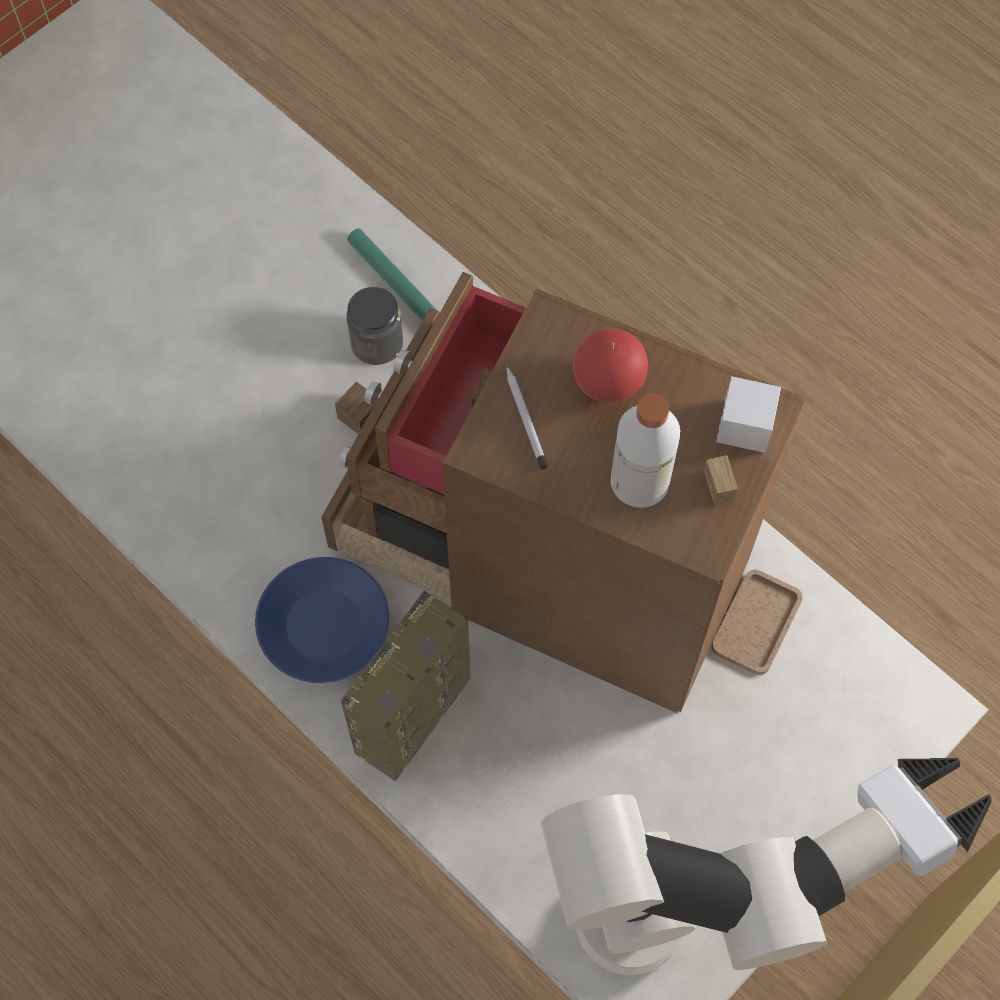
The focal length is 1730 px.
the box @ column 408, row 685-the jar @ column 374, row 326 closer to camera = The box.
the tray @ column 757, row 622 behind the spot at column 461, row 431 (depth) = 0.37 metres.
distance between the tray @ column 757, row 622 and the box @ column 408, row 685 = 0.49 metres.
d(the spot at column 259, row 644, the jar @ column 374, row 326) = 0.43 metres.
